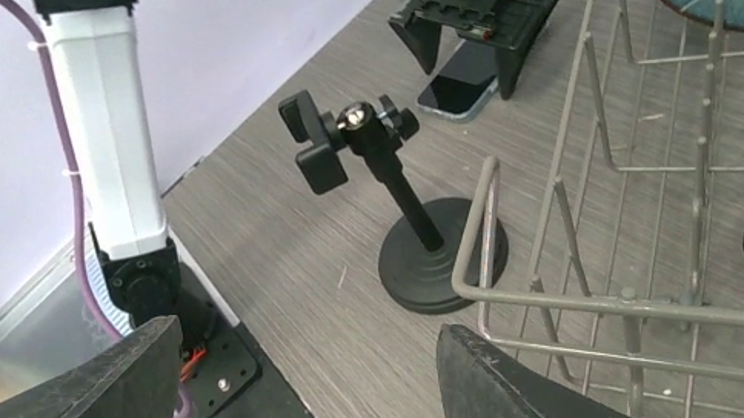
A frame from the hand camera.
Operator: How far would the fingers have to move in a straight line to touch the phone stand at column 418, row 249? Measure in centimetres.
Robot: about 37.7 centimetres
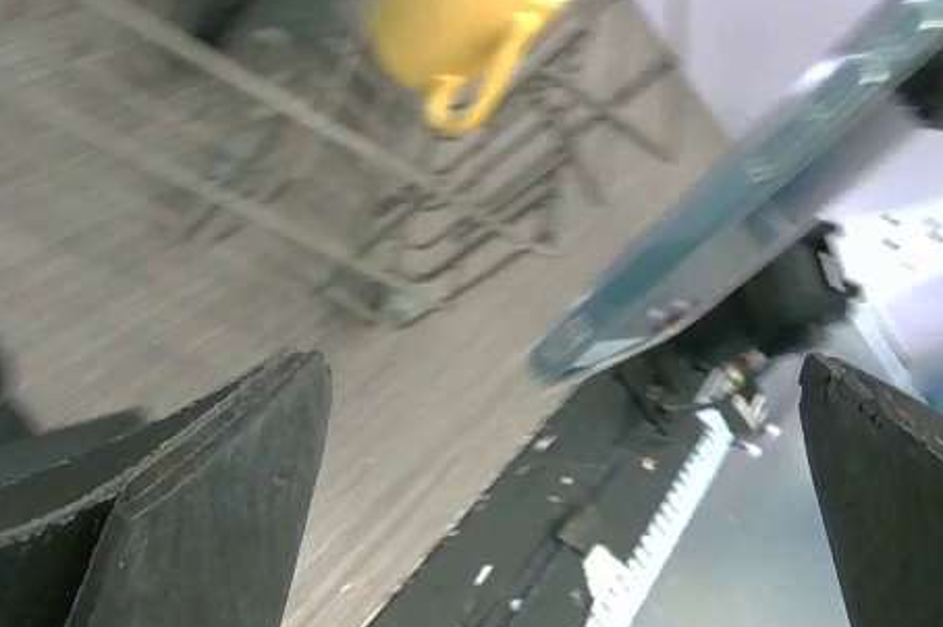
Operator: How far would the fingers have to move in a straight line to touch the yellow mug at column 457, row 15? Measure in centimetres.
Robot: about 35.1 centimetres
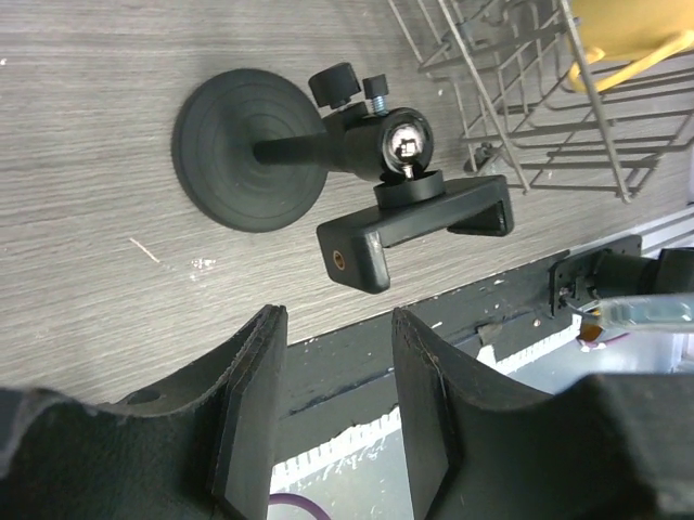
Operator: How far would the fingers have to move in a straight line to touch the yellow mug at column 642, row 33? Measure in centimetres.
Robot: about 36.6 centimetres
